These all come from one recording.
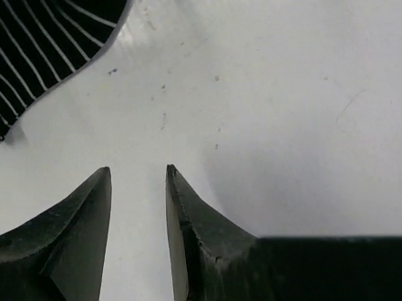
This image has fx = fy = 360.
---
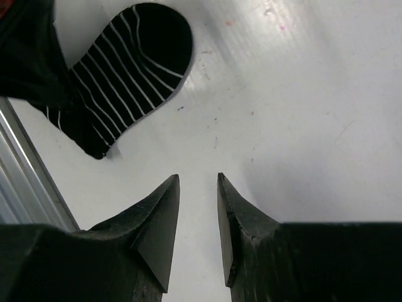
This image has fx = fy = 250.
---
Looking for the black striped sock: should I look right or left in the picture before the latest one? left
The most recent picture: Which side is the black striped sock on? left
